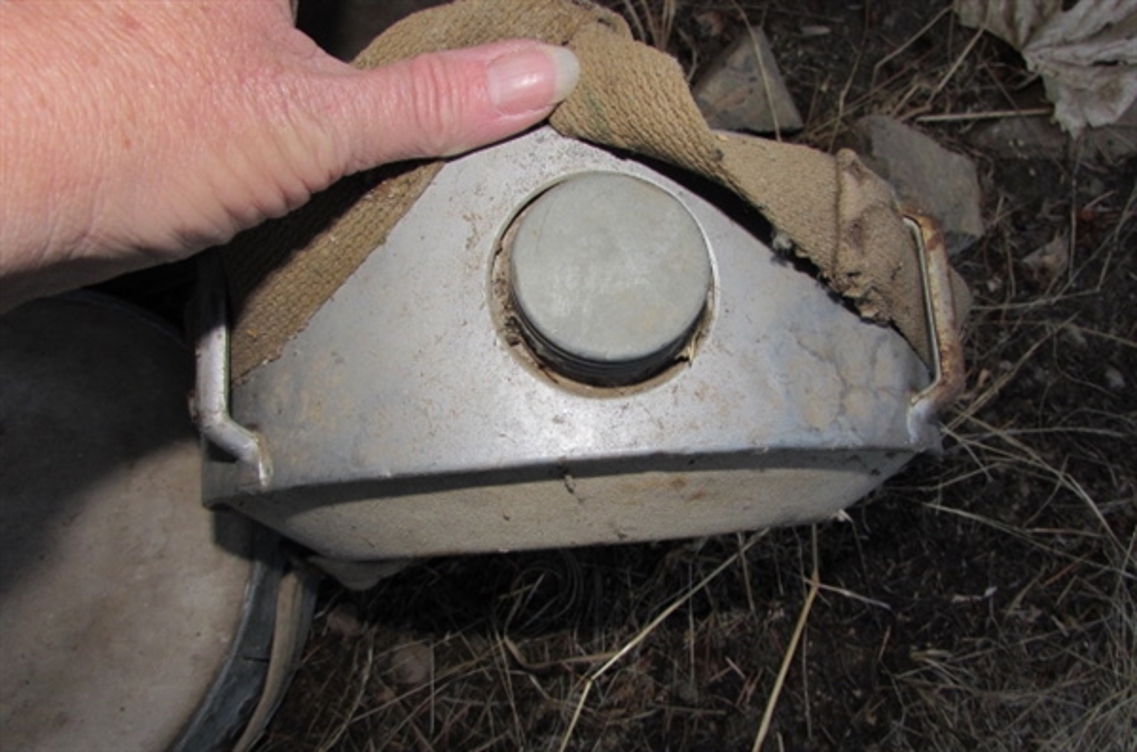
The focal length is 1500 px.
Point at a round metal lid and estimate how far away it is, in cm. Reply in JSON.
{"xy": [609, 277], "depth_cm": 33.8}
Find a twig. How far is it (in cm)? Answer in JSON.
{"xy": [982, 116], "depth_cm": 61.0}
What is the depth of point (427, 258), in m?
0.36
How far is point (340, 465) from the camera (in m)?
0.36
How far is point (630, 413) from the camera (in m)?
0.35
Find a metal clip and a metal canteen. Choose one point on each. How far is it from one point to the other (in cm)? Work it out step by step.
Metal clip: pixel (937, 328), depth ≈ 38.6 cm
Metal canteen: pixel (550, 402), depth ≈ 34.8 cm
Gap across the image ≈ 10.1 cm
Depth gap = 38.6 − 34.8 = 3.8 cm
Distance = √(gap across the image² + depth gap²) = √(10.1² + 3.8²) = 10.8 cm
